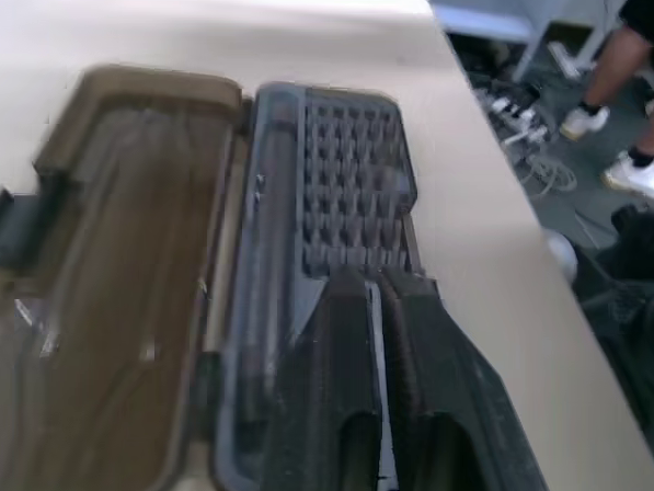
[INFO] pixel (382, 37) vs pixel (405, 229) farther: pixel (382, 37)
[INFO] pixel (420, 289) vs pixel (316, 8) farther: pixel (316, 8)
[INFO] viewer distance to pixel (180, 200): 194 mm
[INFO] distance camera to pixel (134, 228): 180 mm
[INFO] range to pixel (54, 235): 172 mm
